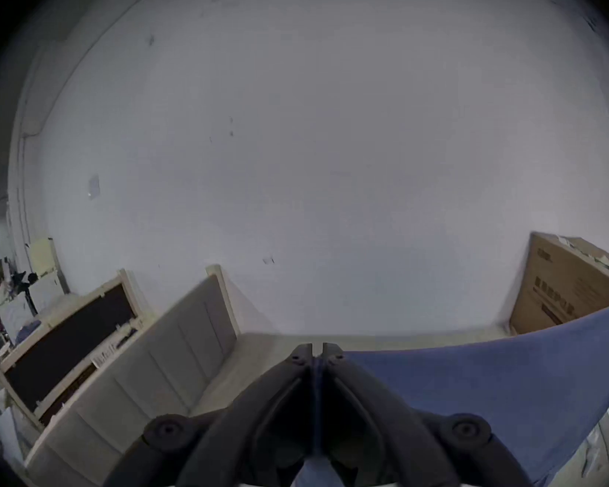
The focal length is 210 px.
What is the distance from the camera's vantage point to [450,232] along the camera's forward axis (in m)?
0.699

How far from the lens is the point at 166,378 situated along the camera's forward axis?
51.9 cm

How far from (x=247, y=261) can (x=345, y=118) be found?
2.305 feet

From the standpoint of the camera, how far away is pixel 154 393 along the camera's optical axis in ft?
1.478

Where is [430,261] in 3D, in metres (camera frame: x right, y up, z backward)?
(0.511, -0.068, -0.749)

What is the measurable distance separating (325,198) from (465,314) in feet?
2.795

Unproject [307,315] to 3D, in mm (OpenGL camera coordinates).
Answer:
(11, -336, -937)

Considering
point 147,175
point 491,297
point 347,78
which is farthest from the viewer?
point 147,175

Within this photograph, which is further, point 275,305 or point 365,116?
point 275,305

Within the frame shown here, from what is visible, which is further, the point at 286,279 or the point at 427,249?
the point at 286,279

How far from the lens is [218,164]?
2.643 ft

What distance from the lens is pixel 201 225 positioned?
906 mm

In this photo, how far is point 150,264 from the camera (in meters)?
1.056

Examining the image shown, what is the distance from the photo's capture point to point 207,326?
80.5 cm

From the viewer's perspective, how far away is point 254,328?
3.360 ft

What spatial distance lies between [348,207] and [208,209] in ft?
1.967

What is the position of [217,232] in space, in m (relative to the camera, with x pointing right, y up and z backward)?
(-0.392, 0.056, -0.899)

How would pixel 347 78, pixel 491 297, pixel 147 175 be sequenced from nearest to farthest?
pixel 347 78 → pixel 491 297 → pixel 147 175

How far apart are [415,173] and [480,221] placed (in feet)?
1.145

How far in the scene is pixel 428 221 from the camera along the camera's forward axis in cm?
70.9

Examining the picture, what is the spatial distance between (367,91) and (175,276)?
126.3cm

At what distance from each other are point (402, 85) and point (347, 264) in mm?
735

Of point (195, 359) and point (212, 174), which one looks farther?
point (212, 174)
